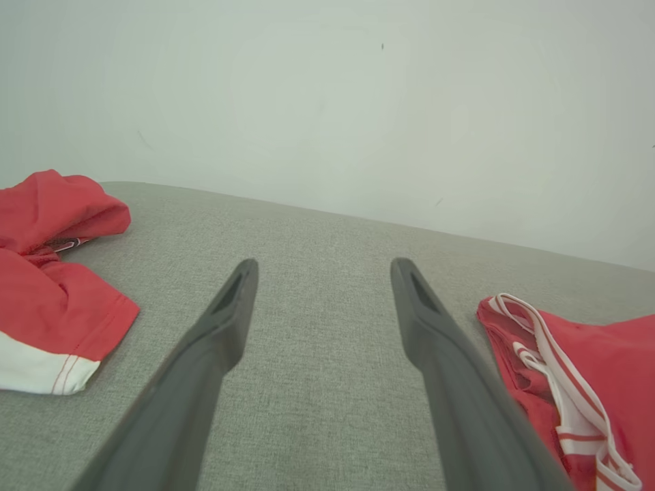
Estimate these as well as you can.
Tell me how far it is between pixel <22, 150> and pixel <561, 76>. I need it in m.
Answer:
The distance separating pixel <22, 150> and pixel <561, 76> is roughly 1.019 m.
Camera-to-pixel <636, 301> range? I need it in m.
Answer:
Pixel <636, 301> is at a depth of 0.402 m.
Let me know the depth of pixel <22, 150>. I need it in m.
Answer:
From the look of it, pixel <22, 150> is 0.622 m from the camera.
